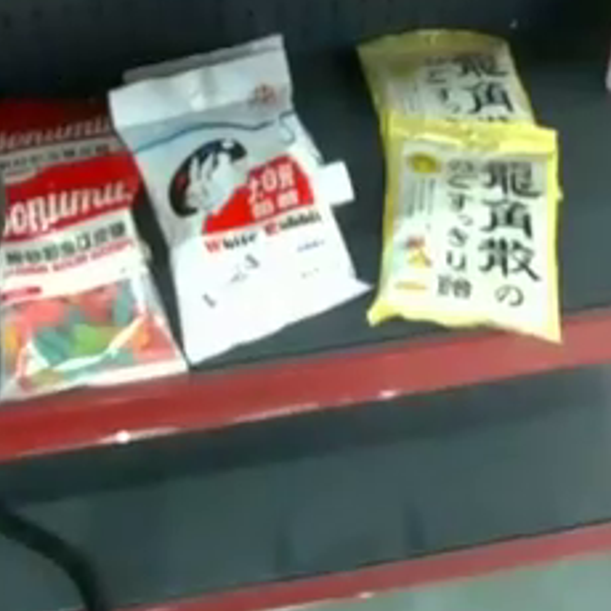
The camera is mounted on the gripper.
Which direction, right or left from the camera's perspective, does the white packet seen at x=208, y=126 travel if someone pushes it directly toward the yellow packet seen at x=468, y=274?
right
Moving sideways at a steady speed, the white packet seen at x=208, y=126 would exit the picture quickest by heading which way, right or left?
left
